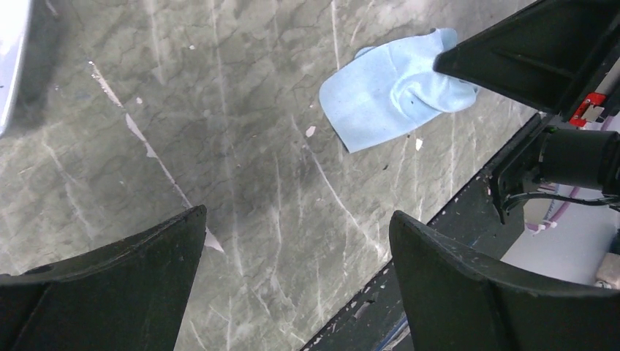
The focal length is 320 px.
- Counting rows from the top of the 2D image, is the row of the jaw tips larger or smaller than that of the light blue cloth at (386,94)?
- Larger.
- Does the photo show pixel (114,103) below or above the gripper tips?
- Above.
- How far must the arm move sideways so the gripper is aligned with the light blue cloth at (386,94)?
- 2.4 inches right.
